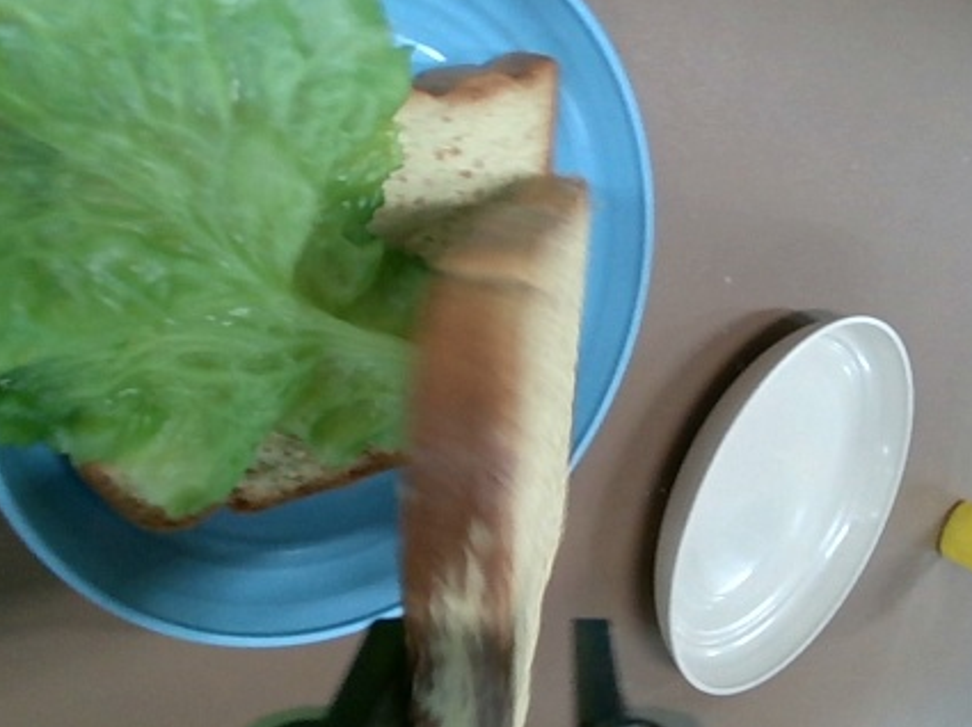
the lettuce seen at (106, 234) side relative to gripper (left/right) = Left.
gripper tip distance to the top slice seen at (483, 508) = 2.0 inches.
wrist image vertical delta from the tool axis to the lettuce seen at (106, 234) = 3.2 inches up.
